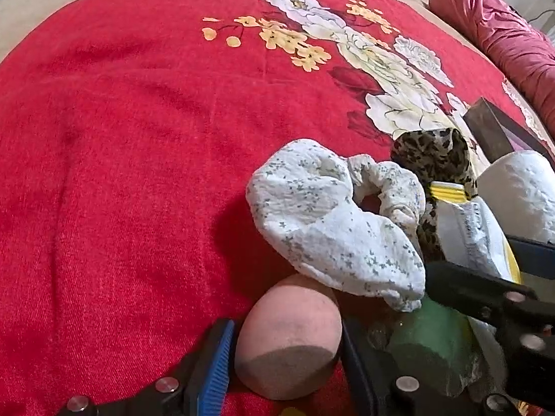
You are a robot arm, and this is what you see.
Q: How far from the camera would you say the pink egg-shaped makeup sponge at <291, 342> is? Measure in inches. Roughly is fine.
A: I'd estimate 4 inches.
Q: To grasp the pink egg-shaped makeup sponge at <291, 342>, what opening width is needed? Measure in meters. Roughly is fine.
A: The pink egg-shaped makeup sponge at <291, 342>: about 0.04 meters.
